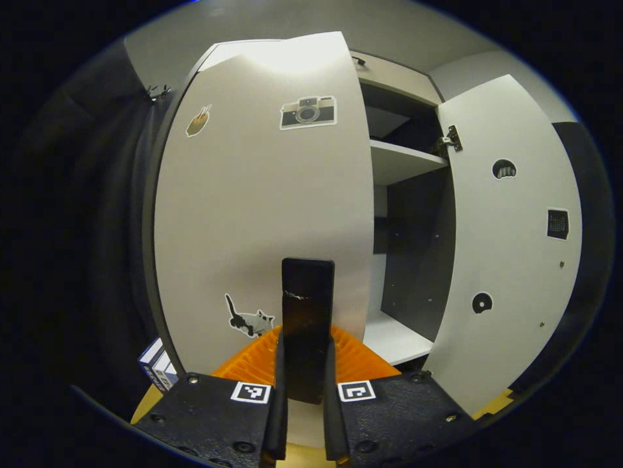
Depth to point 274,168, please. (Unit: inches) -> 5.4in
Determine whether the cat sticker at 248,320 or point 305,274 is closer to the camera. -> point 305,274
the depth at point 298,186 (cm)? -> 13.6cm
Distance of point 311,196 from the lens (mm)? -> 136mm
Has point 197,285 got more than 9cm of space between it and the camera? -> yes
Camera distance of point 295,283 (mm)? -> 106mm
